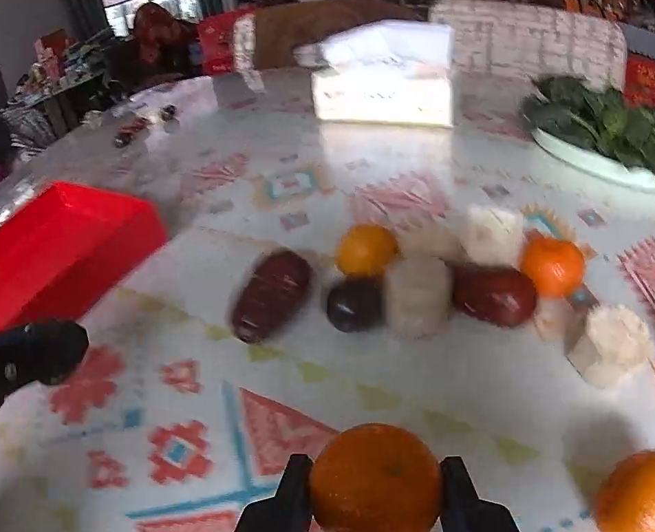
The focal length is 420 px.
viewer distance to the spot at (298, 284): 20 centimetres.
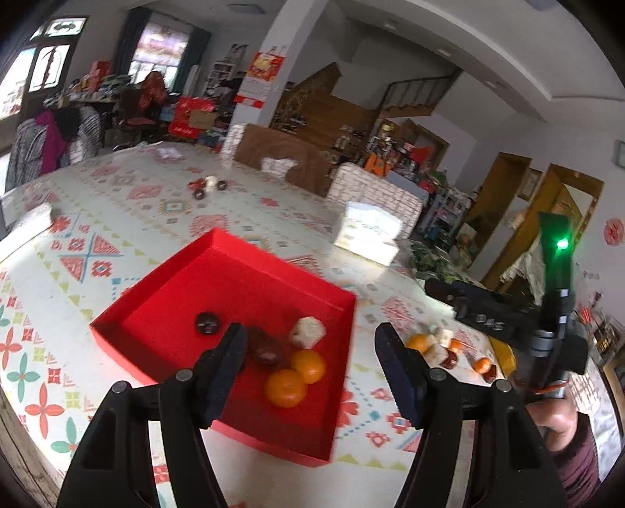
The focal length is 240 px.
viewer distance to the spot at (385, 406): 23 centimetres.
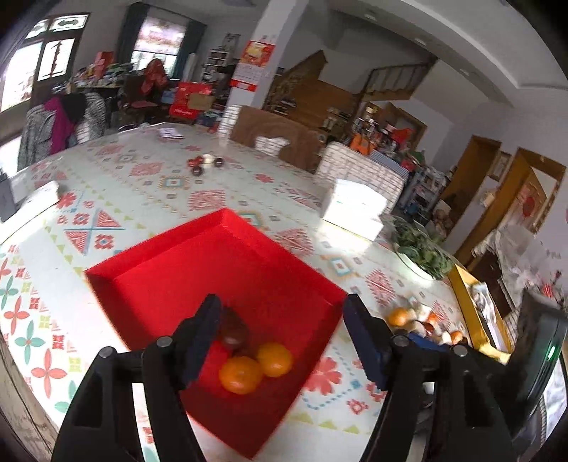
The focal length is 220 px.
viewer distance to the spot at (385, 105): 350 centimetres.
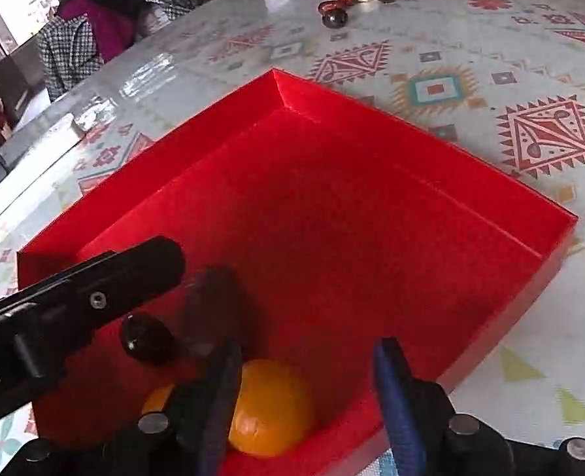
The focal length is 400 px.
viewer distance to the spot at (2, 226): 35 centimetres.
